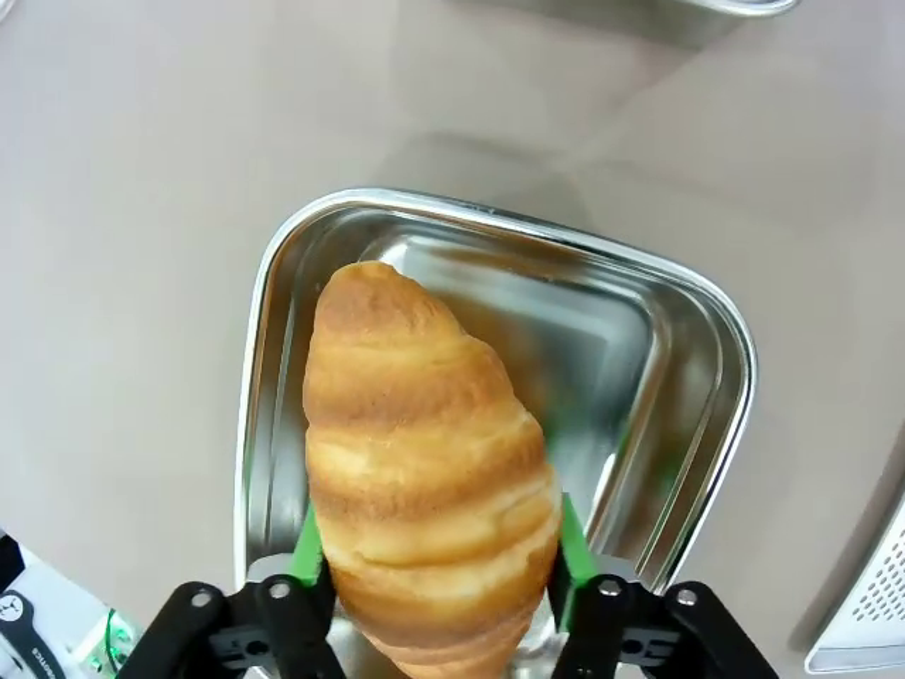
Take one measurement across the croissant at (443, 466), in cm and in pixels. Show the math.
Real size ≈ 5.3 cm
Edge pixels: (311, 500), (544, 441)
Size in the image = sqrt((544 - 311)^2 + (500 - 441)^2) = 240 px
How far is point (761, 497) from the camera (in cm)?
17.1
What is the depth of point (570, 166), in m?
0.151
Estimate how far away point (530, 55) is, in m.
0.143
